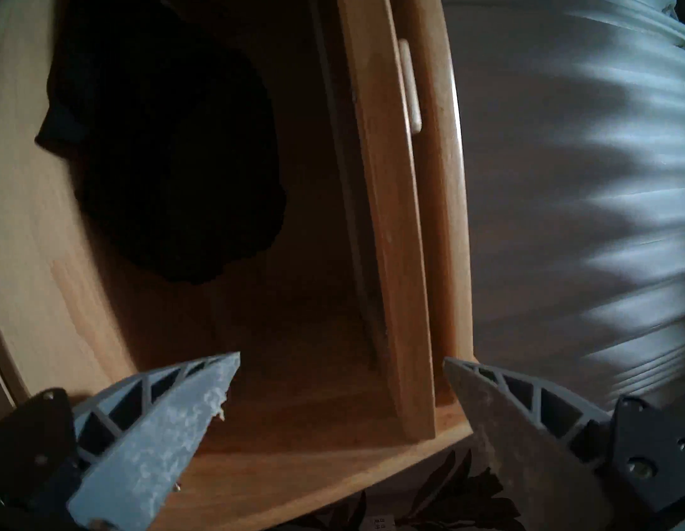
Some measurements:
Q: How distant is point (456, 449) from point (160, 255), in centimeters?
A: 141.4
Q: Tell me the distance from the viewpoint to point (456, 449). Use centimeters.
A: 119.6
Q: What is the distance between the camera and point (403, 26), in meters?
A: 0.138
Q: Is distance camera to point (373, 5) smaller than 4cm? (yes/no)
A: no
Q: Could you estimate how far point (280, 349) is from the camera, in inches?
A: 11.9
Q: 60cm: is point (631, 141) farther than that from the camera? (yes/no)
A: yes
